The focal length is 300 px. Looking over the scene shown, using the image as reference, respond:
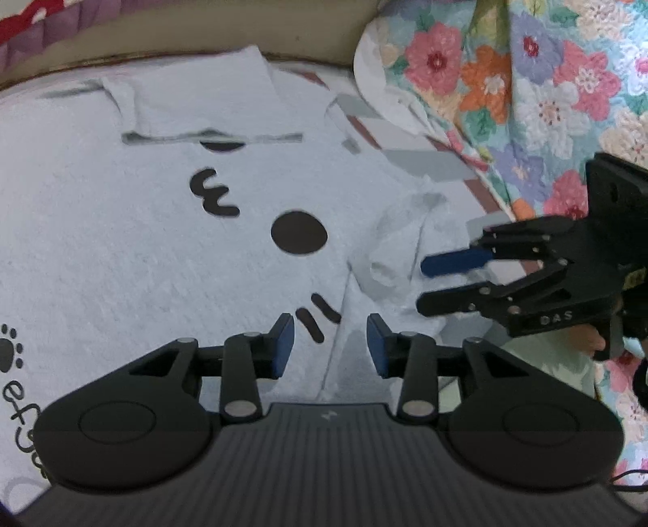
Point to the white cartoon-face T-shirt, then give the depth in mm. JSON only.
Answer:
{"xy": [162, 243], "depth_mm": 192}

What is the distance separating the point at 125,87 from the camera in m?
0.247

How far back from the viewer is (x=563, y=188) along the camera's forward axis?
1.412ft

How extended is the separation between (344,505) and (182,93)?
362 mm

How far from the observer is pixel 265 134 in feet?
0.940

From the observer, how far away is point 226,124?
10.69 inches

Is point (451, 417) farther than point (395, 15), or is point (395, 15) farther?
point (395, 15)

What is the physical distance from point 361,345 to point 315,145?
0.706ft

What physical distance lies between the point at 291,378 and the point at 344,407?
0.129 metres

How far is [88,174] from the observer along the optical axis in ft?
0.614

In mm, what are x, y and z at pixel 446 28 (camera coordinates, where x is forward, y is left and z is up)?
(408, -223, 428)

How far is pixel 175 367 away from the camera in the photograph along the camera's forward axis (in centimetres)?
7.5

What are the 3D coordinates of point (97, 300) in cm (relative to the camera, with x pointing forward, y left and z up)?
(15.2, 14.7, -2.7)

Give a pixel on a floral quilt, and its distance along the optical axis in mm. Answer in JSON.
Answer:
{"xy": [539, 81], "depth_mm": 391}

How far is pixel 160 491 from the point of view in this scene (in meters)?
0.036

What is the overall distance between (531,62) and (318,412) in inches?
25.48

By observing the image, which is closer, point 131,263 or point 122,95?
point 131,263

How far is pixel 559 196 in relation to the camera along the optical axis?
44.1 cm

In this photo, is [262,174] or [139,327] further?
[262,174]
